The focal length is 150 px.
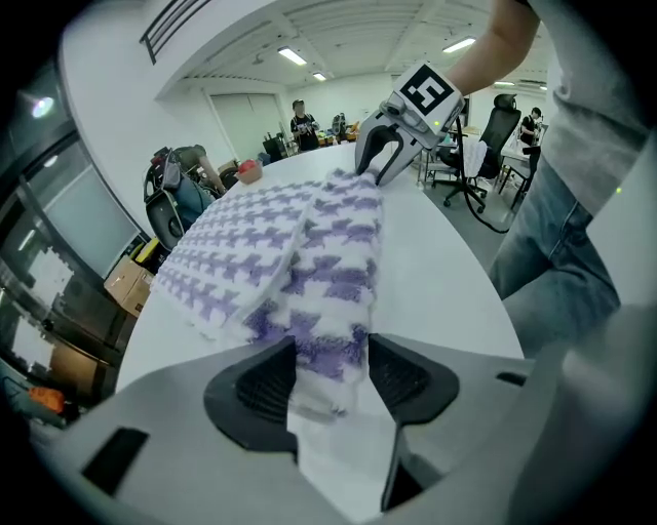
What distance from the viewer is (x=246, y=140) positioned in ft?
10.569

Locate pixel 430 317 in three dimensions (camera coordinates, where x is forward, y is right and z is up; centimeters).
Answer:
(10.5, 7.7, -4.5)

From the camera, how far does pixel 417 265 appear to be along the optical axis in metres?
0.138

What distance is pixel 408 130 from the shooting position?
17.4 centimetres

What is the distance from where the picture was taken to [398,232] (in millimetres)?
172

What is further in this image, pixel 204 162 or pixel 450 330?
pixel 204 162

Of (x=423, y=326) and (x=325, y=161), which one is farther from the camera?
(x=325, y=161)

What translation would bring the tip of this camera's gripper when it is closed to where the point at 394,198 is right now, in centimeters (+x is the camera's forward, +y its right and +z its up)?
(11.3, 9.0, 14.9)

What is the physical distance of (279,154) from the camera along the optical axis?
12.944ft

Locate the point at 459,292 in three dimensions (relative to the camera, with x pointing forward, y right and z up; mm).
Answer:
(109, 109, -28)

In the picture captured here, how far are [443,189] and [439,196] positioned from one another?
21.8 centimetres

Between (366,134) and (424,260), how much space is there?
0.722 ft

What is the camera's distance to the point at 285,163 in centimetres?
56.2

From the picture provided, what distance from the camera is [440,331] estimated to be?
9.5 cm

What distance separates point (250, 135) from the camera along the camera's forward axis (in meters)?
3.312

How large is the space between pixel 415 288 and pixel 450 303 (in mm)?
32

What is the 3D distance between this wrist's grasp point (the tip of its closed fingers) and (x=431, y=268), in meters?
0.100

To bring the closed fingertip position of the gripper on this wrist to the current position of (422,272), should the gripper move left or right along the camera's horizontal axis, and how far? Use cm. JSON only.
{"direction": "right", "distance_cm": 7.6}

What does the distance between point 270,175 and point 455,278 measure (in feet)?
1.887

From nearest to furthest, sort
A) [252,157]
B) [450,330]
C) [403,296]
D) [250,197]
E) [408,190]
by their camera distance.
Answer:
[450,330] < [403,296] < [408,190] < [250,197] < [252,157]

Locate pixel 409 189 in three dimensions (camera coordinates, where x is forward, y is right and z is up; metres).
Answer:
(0.236, 0.132, 0.120)

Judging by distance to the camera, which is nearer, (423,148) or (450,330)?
(450,330)

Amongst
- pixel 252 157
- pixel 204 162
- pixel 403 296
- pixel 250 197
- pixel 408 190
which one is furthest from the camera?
pixel 252 157

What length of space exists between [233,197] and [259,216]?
0.235m

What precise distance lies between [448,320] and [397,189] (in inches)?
8.68

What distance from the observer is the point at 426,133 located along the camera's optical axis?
162 millimetres
